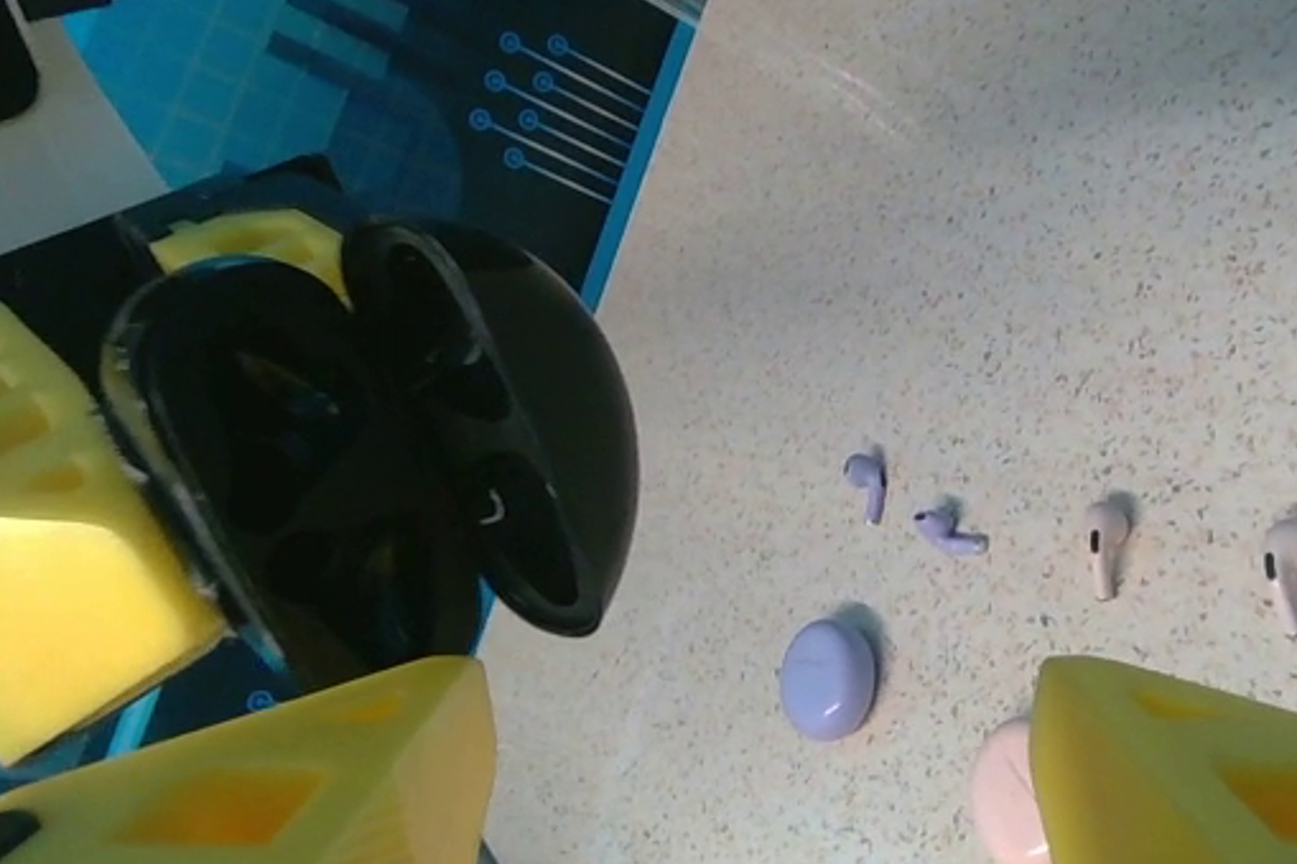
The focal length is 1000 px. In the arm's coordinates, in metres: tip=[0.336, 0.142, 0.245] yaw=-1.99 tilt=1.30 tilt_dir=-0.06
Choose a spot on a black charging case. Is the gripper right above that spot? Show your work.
Black charging case: at (373, 439)
Spot straight below the gripper: right of the picture
Offset right in the picture ≈ -0.014 m
Offset up in the picture ≈ 0.022 m
Picture right, in the arm's axes = (cos(yaw), sin(yaw)) = (cos(-1.99), sin(-1.99)) = (-0.407, -0.913)
Picture up, in the arm's axes = (-sin(yaw), cos(yaw)) = (0.913, -0.407)
Move = offset right * picture right + offset up * picture up = -0.014 * (-0.407, -0.913) + 0.022 * (0.913, -0.407) = (0.026, 0.004) m
Goal = tip + move = (0.336, 0.142) + (0.026, 0.004) = (0.362, 0.146) m
Length of the move = sqrt(0.026^2 + 0.004^2) = 0.026 m
Lined up (within 0.02 m)? 0.026 >= 0.02, so no
